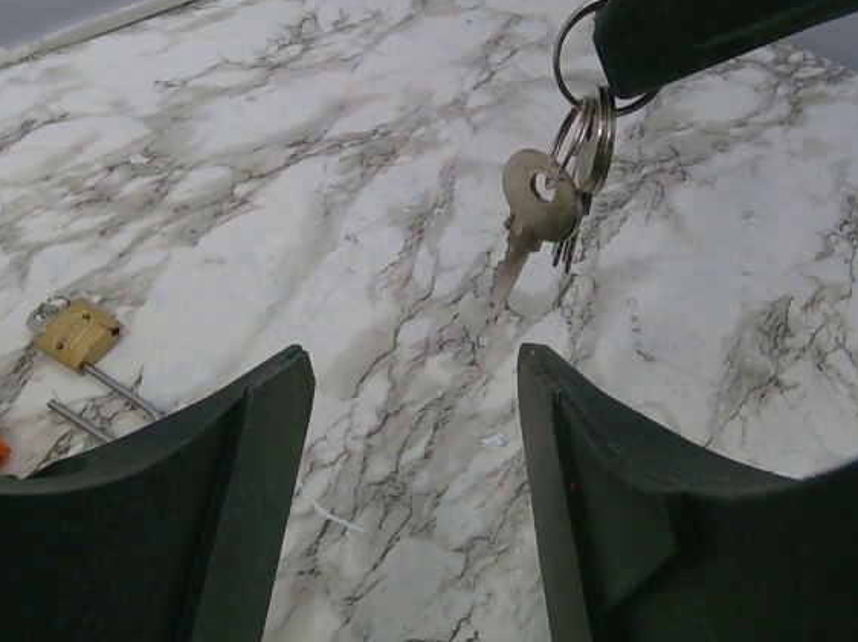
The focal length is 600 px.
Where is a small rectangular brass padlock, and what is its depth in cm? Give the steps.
Location: (81, 333)
Edges: (59, 361), (101, 311)
Span in pixels = sqrt((101 - 59)^2 + (361 - 311)^2) = 65 px
True span ≈ 2.9 cm
Distance = focal length * true span / span in pixels = 600 * 2.9 / 65 = 26.8 cm
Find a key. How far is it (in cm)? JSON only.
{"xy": [539, 191], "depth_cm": 11.9}
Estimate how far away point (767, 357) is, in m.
0.328
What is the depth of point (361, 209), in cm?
36.8
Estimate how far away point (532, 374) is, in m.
0.129
